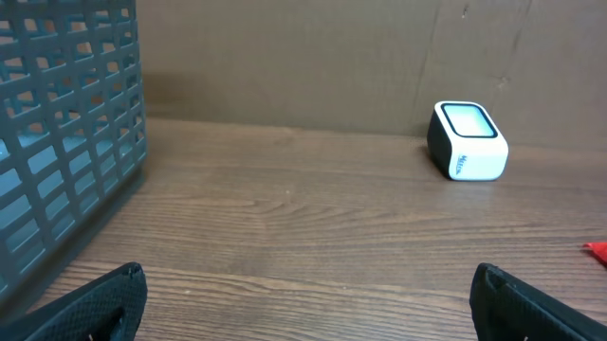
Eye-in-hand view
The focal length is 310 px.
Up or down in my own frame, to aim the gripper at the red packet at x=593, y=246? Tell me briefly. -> Go down.
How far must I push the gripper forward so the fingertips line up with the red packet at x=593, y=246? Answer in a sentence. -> Projected onto the approach axis, the distance from the fingertips to the red packet at x=593, y=246 comes to 19.9 centimetres.
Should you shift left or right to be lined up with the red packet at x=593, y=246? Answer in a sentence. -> The red packet at x=593, y=246 is positioned to the gripper's right.
